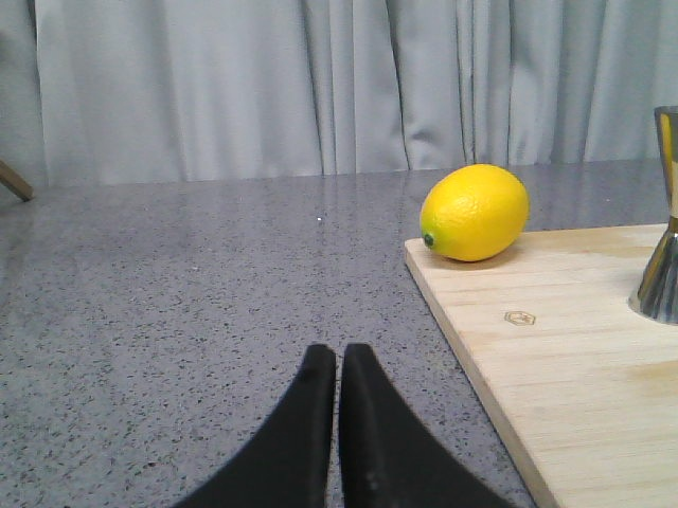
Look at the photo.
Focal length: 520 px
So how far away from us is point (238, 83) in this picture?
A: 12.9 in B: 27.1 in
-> B
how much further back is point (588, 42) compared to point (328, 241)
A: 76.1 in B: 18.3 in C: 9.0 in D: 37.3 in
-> C
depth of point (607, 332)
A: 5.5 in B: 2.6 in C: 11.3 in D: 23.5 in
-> C
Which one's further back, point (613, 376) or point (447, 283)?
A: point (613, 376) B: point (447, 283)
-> B
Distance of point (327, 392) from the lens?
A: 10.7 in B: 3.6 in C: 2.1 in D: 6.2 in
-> B
